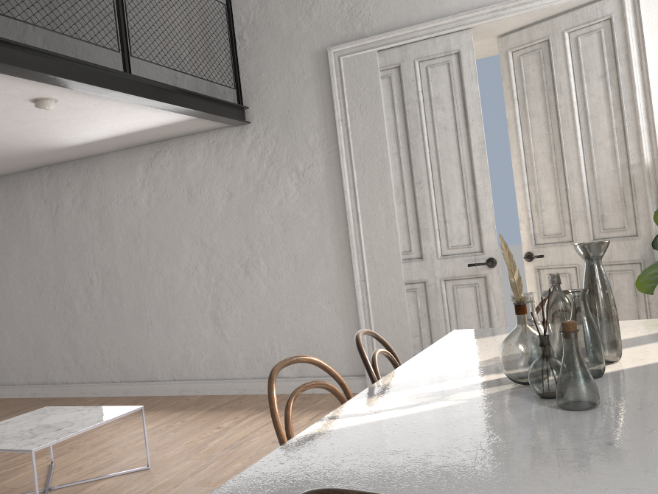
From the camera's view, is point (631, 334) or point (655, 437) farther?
point (631, 334)

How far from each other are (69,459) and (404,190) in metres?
3.20

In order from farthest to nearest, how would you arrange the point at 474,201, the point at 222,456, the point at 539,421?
1. the point at 474,201
2. the point at 222,456
3. the point at 539,421

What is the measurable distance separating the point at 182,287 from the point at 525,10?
12.7 ft

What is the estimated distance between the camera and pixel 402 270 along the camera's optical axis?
5381 millimetres

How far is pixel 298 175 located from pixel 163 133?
4.37 ft

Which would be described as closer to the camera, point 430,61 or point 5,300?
point 430,61

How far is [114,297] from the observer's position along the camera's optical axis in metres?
6.65

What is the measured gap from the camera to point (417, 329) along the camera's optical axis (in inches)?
212

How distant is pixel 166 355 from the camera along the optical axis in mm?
6410

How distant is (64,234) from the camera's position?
22.6 ft

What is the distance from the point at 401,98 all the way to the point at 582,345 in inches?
149

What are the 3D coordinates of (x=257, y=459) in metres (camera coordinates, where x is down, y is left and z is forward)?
(1.31, 0.44, 4.05)

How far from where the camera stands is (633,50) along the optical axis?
4.57 meters

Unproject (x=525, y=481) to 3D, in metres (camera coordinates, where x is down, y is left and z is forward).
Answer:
(0.42, -0.36, 1.19)

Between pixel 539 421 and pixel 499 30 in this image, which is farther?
pixel 499 30

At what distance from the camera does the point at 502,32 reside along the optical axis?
531cm

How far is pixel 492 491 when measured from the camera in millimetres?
1162

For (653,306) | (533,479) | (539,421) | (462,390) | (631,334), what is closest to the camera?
(533,479)

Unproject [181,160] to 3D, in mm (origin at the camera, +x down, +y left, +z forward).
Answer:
(-827, 1407, 6231)

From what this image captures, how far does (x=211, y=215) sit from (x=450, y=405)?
463 centimetres

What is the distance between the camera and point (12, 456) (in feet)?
15.8

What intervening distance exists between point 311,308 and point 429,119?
1900mm
